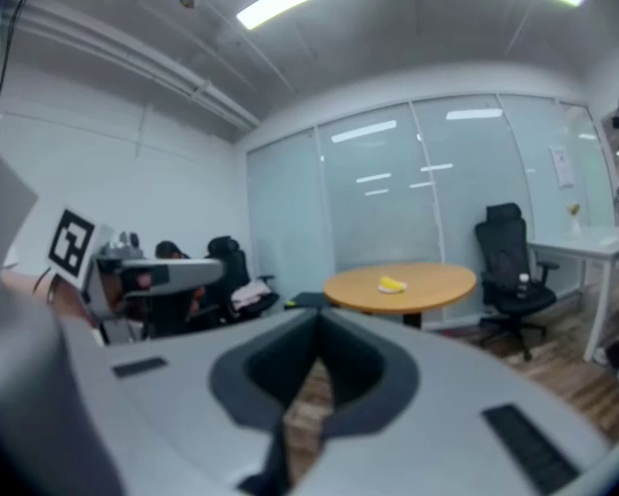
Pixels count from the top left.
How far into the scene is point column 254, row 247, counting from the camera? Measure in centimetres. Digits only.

226

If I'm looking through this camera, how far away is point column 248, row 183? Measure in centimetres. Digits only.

221

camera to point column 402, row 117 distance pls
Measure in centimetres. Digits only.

131

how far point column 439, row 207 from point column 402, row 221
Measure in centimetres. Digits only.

37

